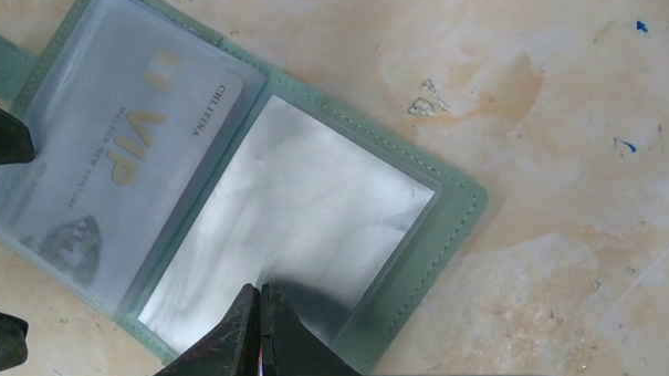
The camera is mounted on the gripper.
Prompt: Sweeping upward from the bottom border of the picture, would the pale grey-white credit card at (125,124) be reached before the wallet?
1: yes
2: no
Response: 2

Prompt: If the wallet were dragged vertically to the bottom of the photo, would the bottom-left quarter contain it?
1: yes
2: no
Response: 1

